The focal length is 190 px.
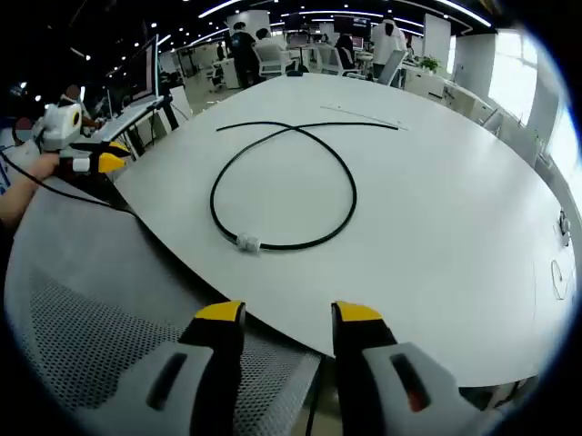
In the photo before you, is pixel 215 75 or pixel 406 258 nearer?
pixel 406 258

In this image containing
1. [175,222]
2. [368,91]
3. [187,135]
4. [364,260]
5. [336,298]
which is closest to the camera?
[336,298]

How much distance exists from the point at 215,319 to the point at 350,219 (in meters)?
0.225

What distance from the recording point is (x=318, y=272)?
0.729 feet

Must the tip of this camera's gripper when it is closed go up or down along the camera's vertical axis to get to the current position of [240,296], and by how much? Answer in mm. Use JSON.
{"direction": "down", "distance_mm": 30}

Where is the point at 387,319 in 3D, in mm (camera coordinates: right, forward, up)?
(110, 177, -113)

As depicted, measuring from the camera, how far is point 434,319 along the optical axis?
0.538ft

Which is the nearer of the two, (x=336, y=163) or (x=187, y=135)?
(x=336, y=163)

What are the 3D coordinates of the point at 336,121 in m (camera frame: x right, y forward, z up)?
(0.119, 0.453, 0.263)

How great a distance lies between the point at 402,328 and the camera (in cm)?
16.7

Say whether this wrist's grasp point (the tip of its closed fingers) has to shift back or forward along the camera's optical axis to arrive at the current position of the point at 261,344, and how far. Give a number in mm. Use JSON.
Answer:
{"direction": "forward", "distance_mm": 39}

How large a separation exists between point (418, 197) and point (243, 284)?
0.308 meters

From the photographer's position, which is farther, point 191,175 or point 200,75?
point 200,75

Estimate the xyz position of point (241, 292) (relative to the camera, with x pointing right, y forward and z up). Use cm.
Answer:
(-6.0, 21.4, -8.7)

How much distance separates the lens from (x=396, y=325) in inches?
6.73

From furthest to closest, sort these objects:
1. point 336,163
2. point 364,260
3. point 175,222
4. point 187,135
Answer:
point 187,135, point 336,163, point 175,222, point 364,260

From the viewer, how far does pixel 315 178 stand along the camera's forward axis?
0.321 metres

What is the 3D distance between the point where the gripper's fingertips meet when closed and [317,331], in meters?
0.083

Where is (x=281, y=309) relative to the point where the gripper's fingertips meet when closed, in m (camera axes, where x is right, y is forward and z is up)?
(-0.015, 0.073, -0.038)

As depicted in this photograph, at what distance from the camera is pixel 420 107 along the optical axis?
0.562 metres

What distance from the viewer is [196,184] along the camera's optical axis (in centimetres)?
34.1

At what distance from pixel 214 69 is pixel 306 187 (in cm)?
468.0

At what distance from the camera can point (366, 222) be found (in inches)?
10.20

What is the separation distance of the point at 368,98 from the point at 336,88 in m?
0.161

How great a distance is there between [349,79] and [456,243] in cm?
98.3

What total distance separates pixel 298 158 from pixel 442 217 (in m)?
0.287

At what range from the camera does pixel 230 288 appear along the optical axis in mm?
218
